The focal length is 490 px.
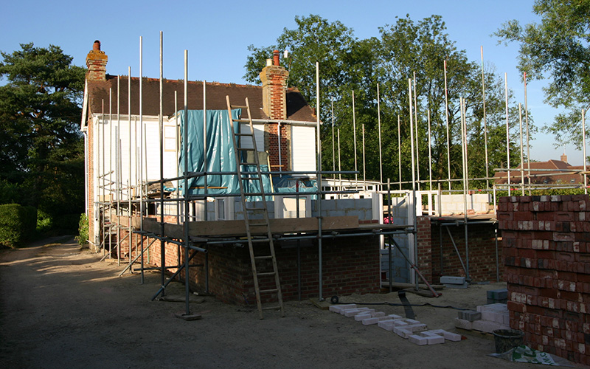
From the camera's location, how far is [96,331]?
7.88 metres

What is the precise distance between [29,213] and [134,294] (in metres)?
18.9

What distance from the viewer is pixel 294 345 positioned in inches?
269

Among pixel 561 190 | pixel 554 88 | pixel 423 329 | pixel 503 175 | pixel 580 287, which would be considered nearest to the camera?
pixel 580 287

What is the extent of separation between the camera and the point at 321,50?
3341 cm

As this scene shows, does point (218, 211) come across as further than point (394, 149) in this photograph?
No

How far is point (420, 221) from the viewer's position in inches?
478

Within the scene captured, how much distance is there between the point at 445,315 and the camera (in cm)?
853

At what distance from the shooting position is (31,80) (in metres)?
38.9

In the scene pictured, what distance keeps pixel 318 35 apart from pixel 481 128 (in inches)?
507

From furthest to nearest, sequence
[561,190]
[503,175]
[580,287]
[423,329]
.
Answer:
[503,175] > [561,190] > [423,329] > [580,287]

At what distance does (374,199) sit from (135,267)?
8.27 m

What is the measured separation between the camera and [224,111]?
18.9 metres

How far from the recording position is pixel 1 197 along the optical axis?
94.3 feet

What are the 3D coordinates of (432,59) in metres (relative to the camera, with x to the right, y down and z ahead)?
(9.69, -8.80, 34.78)

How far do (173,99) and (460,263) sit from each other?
15.0 metres

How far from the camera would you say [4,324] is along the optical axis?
8414 mm

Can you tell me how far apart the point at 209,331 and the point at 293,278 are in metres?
2.42

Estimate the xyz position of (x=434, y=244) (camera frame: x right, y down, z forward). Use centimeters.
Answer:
(365, 158, 1295)

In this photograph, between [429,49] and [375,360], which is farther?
[429,49]

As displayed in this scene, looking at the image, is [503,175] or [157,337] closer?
[157,337]

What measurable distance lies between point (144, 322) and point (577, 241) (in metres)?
6.68

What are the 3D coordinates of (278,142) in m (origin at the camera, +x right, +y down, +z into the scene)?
(-0.72, -1.80, 21.39)
